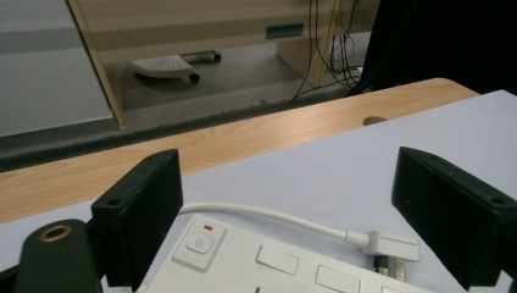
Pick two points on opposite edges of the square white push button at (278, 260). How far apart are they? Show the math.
Physical span: about 2.8 cm
Edge pixels: (259, 253), (296, 266)
Span in the image = sqrt((296 - 259)^2 + (266 - 253)^2) = 39 px
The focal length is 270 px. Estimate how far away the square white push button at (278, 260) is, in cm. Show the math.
Distance from the camera = focal length * physical span / span in the image = 270 * 2.8 / 39 = 19.4 cm
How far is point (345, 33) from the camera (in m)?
1.500
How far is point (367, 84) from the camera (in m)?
1.452
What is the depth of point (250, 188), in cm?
27.3
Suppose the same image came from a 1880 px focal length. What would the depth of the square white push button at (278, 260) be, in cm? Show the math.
Distance from the camera = focal length * physical span / span in the image = 1880 * 2.8 / 39 = 135.0 cm
